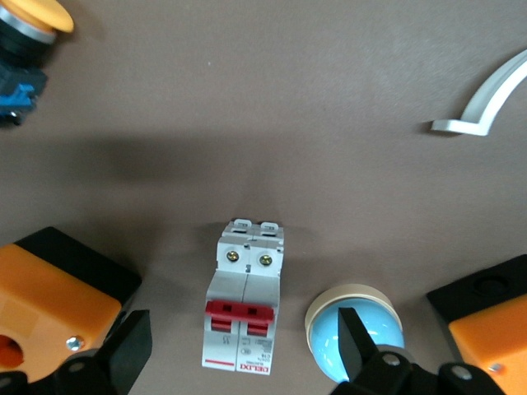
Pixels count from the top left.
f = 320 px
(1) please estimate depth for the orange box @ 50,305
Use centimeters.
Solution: It's 17.1 cm away.
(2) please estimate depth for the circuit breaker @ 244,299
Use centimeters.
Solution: It's 15.5 cm away.
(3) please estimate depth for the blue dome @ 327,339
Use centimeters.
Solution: It's 19.4 cm away.
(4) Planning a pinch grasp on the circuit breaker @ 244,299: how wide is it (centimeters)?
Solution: Just about 3.6 cm.
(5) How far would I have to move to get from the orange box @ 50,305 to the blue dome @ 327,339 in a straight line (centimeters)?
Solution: About 15.9 cm.
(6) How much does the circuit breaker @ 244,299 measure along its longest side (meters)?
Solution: Somewhere around 0.087 m.
